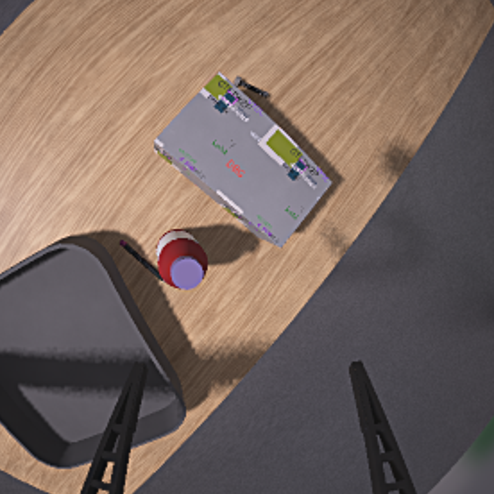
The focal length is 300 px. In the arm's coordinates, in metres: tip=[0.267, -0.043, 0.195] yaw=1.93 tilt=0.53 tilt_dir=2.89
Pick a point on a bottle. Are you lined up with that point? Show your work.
Bottle: at (185, 265)
Where the gripper would land: (189, 262)
Offset right in the picture ~ -0.005 m
Offset up in the picture ~ -0.002 m
Picture right, in the arm's axes = (cos(yaw), sin(yaw)) = (cos(1.93), sin(1.93)) = (-0.352, 0.936)
Picture up, in the arm's axes = (-sin(yaw), cos(yaw)) = (-0.936, -0.352)
Move = offset right * picture right + offset up * picture up = -0.005 * (-0.352, 0.936) + (-0.002) * (-0.936, -0.352) = (0.004, -0.004) m
Goal = tip + move = (0.267, -0.043) + (0.004, -0.004) = (0.271, -0.047) m
Distance to move = sqrt(0.004**2 + (-0.004)**2) = 0.006 m
Lined up (within 0.02 m)? 0.006 < 0.02, so yes
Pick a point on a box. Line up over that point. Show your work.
Box: at (242, 161)
Where the gripper would land: (189, 262)
Offset right in the picture ~ 0.063 m
Offset up in the picture ~ 0.093 m
Picture right, in the arm's axes = (cos(yaw), sin(yaw)) = (cos(1.93), sin(1.93)) = (-0.352, 0.936)
Picture up, in the arm's axes = (-sin(yaw), cos(yaw)) = (-0.936, -0.352)
Move = offset right * picture right + offset up * picture up = 0.063 * (-0.352, 0.936) + 0.093 * (-0.936, -0.352) = (-0.109, 0.026) m
Goal = tip + move = (0.267, -0.043) + (-0.109, 0.026) = (0.158, -0.017) m
Distance to move = sqrt((-0.109)**2 + 0.026**2) = 0.112 m
Lined up already (within 0.02 m)? 0.112 >= 0.02, so no
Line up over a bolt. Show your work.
Bolt: at (249, 86)
Where the gripper would land: (189, 262)
Offset right in the picture ~ 0.095 m
Offset up in the picture ~ 0.202 m
Picture right, in the arm's axes = (cos(yaw), sin(yaw)) = (cos(1.93), sin(1.93)) = (-0.352, 0.936)
Picture up, in the arm's axes = (-sin(yaw), cos(yaw)) = (-0.936, -0.352)
Move = offset right * picture right + offset up * picture up = 0.095 * (-0.352, 0.936) + 0.202 * (-0.936, -0.352) = (-0.223, 0.018) m
Goal = tip + move = (0.267, -0.043) + (-0.223, 0.018) = (0.044, -0.025) m
Distance to move = sqrt((-0.223)**2 + 0.018**2) = 0.224 m
Lined up already (within 0.02 m)? 0.224 >= 0.02, so no
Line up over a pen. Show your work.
Pen: at (142, 260)
Where the gripper would land: (189, 262)
Offset right in the picture ~ -0.050 m
Offset up in the picture ~ -0.020 m
Picture right, in the arm's axes = (cos(yaw), sin(yaw)) = (cos(1.93), sin(1.93)) = (-0.352, 0.936)
Picture up, in the arm's axes = (-sin(yaw), cos(yaw)) = (-0.936, -0.352)
Move = offset right * picture right + offset up * picture up = -0.050 * (-0.352, 0.936) + (-0.020) * (-0.936, -0.352) = (0.036, -0.040) m
Goal = tip + move = (0.267, -0.043) + (0.036, -0.040) = (0.303, -0.083) m
Distance to move = sqrt(0.036**2 + (-0.040)**2) = 0.054 m
Lined up already (within 0.02 m)? 0.054 >= 0.02, so no
